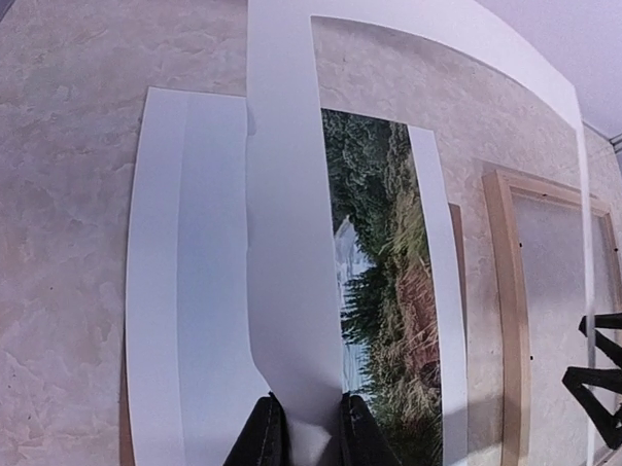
Between the surface at (x=499, y=270) and the surface at (x=47, y=278), the one lying at greater depth is the surface at (x=499, y=270).
The distance of the surface at (x=519, y=372) from the surface at (x=395, y=206) is about 22.1 centimeters.
Of the surface at (x=395, y=206) and the surface at (x=524, y=221), the one with the larger depth is the surface at (x=524, y=221).
